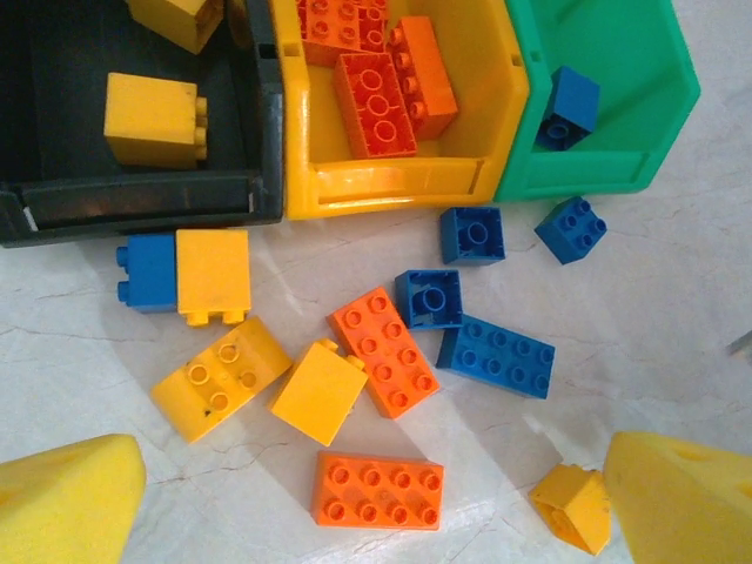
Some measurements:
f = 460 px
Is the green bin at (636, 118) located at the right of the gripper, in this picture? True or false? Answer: True
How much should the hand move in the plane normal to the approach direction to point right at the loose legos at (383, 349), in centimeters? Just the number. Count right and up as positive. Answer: [0.7, -6.4]
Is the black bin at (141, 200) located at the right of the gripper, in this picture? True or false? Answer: False
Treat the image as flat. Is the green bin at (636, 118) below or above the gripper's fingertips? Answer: Above
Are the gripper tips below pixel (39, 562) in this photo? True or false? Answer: False
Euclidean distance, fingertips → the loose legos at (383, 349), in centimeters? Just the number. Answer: 14.8
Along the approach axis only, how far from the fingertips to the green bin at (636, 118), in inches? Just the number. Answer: 9.6
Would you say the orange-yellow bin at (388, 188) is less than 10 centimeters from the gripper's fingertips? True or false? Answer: False
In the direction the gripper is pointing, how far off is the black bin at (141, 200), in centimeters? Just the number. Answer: 12.8
